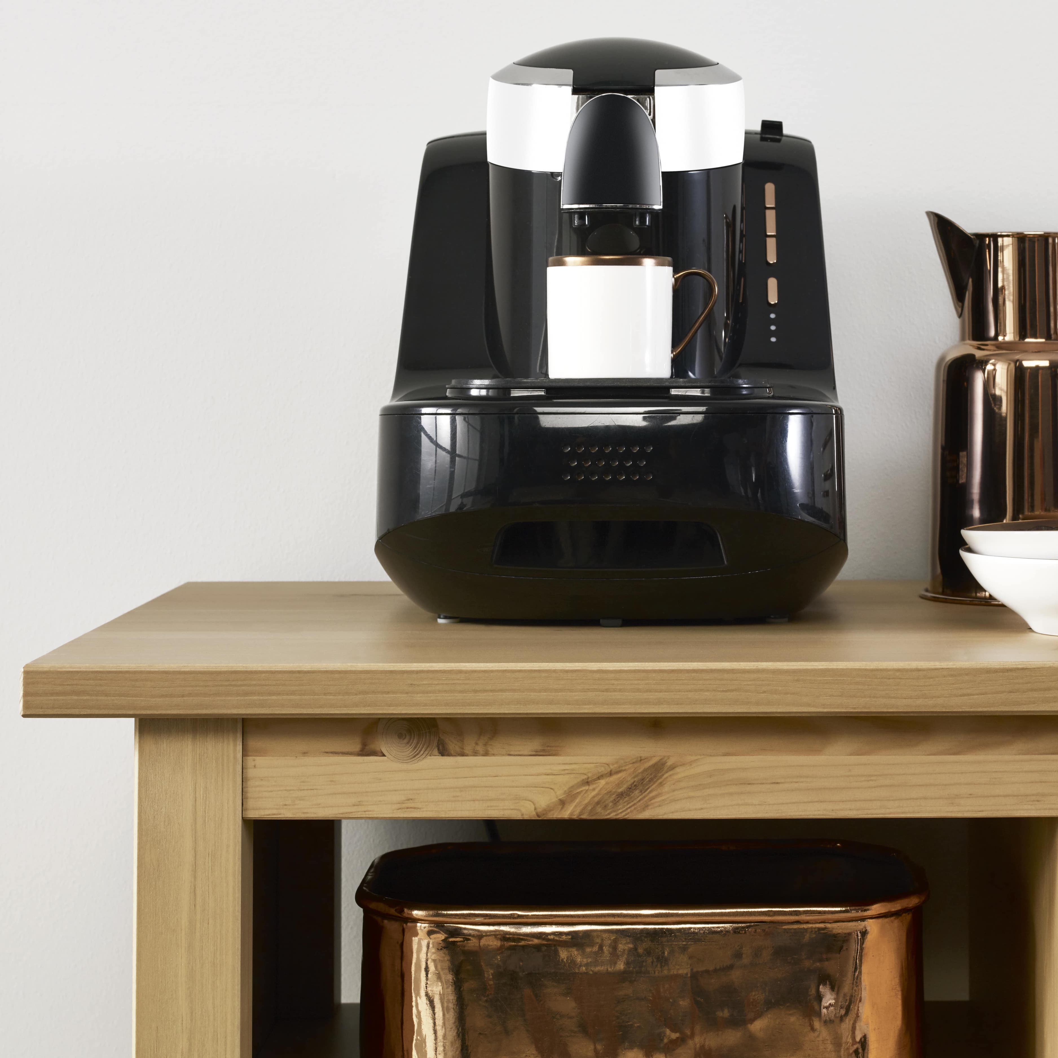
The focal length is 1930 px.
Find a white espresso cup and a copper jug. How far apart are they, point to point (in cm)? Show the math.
White espresso cup: pixel (615, 315), depth ≈ 98.0 cm
Copper jug: pixel (1044, 388), depth ≈ 106.6 cm
Offset in the image plane ≈ 23.5 cm
Depth offset = 106.6 - 98.0 = 8.6 cm
Distance = sqrt(offset in the image plane^2 + depth offset^2) = sqrt(23.5^2 + 8.6^2) = 25.0 cm
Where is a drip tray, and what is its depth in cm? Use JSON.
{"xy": [607, 387], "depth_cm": 94.2}
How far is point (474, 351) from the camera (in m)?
1.089
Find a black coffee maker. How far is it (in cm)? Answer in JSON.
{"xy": [614, 444], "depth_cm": 93.7}
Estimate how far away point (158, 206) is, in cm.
122.8
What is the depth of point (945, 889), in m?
1.252
